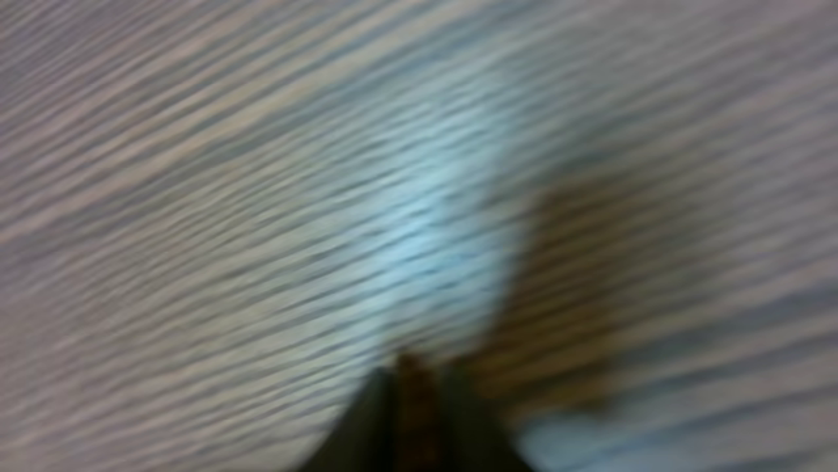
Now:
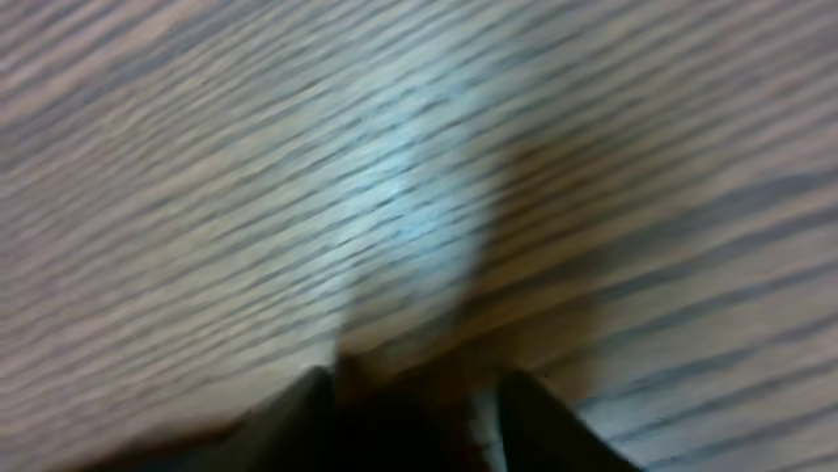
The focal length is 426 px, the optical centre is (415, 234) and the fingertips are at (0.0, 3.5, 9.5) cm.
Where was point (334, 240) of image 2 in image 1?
[396, 317]
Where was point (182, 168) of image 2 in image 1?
[261, 241]
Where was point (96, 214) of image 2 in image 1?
[177, 279]
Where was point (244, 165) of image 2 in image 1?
[317, 243]
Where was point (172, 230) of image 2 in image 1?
[246, 298]
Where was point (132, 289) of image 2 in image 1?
[205, 350]
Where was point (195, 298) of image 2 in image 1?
[262, 362]
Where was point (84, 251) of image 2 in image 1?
[163, 312]
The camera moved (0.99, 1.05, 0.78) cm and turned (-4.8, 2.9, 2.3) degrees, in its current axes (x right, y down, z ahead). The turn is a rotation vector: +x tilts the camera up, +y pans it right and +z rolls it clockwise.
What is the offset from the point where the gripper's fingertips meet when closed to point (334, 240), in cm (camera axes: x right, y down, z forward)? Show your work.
Match in image 1: (396, 317)
Lens distortion: small
Without the rotation = (396, 317) rotated by (4.8, -2.9, -2.3) degrees = (377, 282)
Parallax in x = 377 − 334 = 43 px
Pixels from centre = 377 − 415 = -38 px
Depth = (focal length × move right − pixels from centre × move ahead) ÷ parallax = (426 × 0.99 − (-38) × 0.78) ÷ 43 = (421.74 − (-29.64)) ÷ 43 = 451.38 ÷ 43 = 10.5 cm
Right of the camera = (x − centre x) × depth ÷ focal length = (334 − 415) × 10.5 ÷ 426 = -2.0 cm
Down from the camera = (y − centre y) × depth ÷ focal length = (240 − 234) × 10.5 ÷ 426 = 0.1 cm
Offset = (right, down, depth) − fingertips = (-2.0, 0.1, 10.5) − (0.0, 3.5, 9.5) = (-2.0, -3.4, 1.0) cm
Between the fingers? no
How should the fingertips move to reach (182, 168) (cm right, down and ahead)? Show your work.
Match in image 1: (261, 241)
Lens distortion: small
Without the rotation = (261, 241) rotated by (4.8, -2.9, -2.3) degrees = (236, 212)
Parallax in x = 236 − 182 = 54 px
Pixels from centre = 236 − 415 = -179 px
Depth = (focal length × move right − pixels from centre × move ahead) ÷ parallax = (426 × 0.99 − (-179) × 0.78) ÷ 54 = (421.74 − (-139.62)) ÷ 54 = 561.36 ÷ 54 = 10.4 cm
Right of the camera = (x − centre x) × depth ÷ focal length = (182 − 415) × 10.4 ÷ 426 = -5.7 cm
Down from the camera = (y − centre y) × depth ÷ focal length = (168 − 234) × 10.4 ÷ 426 = -1.6 cm
Offset = (right, down, depth) − fingertips = (-5.7, -1.6, 10.4) − (0.0, 3.5, 9.5) = (-5.7, -5.1, 0.9) cm
Between the fingers? no
